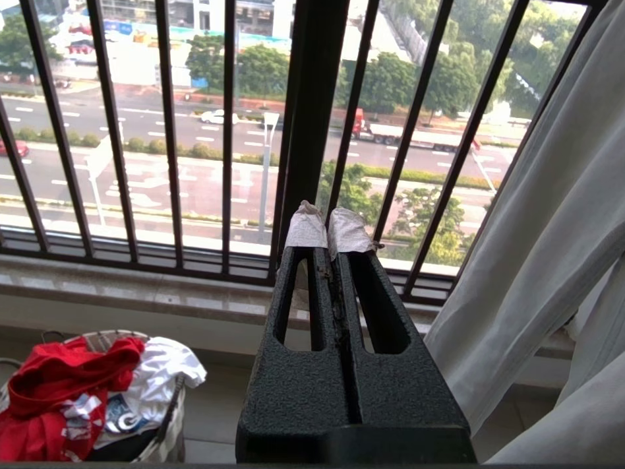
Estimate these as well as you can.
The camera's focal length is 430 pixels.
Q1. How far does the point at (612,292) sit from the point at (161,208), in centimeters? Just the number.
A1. 96.8

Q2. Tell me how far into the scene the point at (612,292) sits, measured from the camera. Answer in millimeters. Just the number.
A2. 478

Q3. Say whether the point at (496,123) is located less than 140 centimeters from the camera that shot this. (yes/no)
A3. yes

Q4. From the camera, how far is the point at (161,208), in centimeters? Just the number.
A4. 111.1

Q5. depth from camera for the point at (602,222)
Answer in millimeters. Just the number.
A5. 456

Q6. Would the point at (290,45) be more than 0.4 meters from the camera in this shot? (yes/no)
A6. yes

